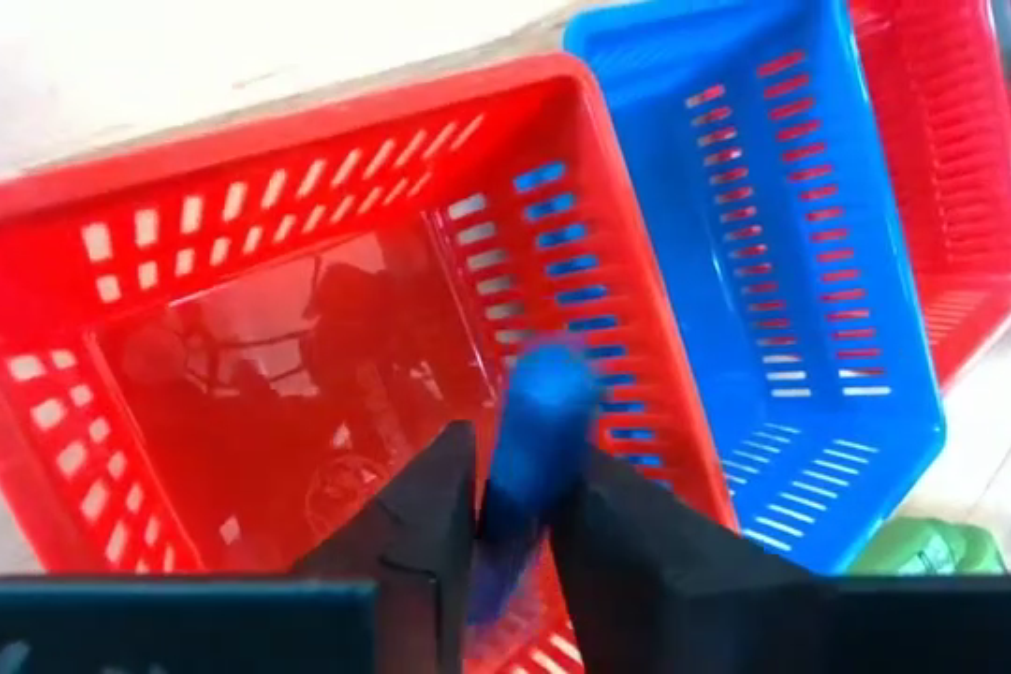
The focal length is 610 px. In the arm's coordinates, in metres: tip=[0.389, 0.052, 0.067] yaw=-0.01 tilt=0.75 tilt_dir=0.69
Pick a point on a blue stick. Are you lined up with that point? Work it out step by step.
Blue stick: at (532, 440)
Spot straight below the gripper: (376, 438)
Error right in the image ≈ -0.020 m (as if seen from straight overhead; perspective puts the point's pixel right of the landing spot)
Error up in the image ≈ 0.004 m
Image right, in the arm's axes = (cos(yaw), sin(yaw)) = (cos(-0.01), sin(-0.01)) = (1.000, -0.010)
Image up, in the arm's axes = (-sin(yaw), cos(yaw)) = (0.010, 1.000)
Move = error right × image right + error up × image up = -0.020 × (1.000, -0.010) + 0.004 × (0.010, 1.000) = (-0.020, 0.004) m
New position = tip + move = (0.389, 0.052) + (-0.020, 0.004) = (0.369, 0.056) m
Length of the move = √((-0.020)² + 0.004²) = 0.02040 m
Lined up (within 0.02 m)? 0.02040 ≥ 0.02, so no
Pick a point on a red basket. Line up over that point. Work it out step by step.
Red basket: at (19, 244)
Spot straight below the gripper: (376, 438)
Error right in the image ≈ -0.074 m
Error up in the image ≈ 0.028 m
Image right, in the arm's axes = (cos(yaw), sin(yaw)) = (cos(-0.01), sin(-0.01)) = (1.000, -0.010)
Image up, in the arm's axes = (-sin(yaw), cos(yaw)) = (0.010, 1.000)
Move = error right × image right + error up × image up = -0.074 × (1.000, -0.010) + 0.028 × (0.010, 1.000) = (-0.074, 0.029) m
New position = tip + move = (0.389, 0.052) + (-0.074, 0.029) = (0.315, 0.081) m
Length of the move = √((-0.074)² + 0.029²) = 0.079 m
Lined up already (within 0.02 m)? 0.079 ≥ 0.02, so no
